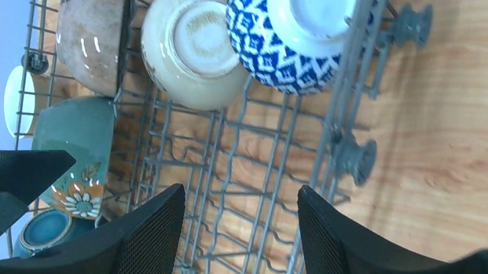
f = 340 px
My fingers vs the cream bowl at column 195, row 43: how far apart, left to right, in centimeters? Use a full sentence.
For the fingers to line up with the cream bowl at column 195, row 43, the hand should shift 3.9 centimeters to the left.
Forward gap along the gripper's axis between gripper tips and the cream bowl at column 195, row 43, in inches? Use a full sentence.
Along the tool axis, the cream bowl at column 195, row 43 sits beyond the tool tip by 5.8 inches.
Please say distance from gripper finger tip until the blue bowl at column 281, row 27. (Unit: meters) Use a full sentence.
The distance separating the blue bowl at column 281, row 27 from the fingertips is 0.118 meters.
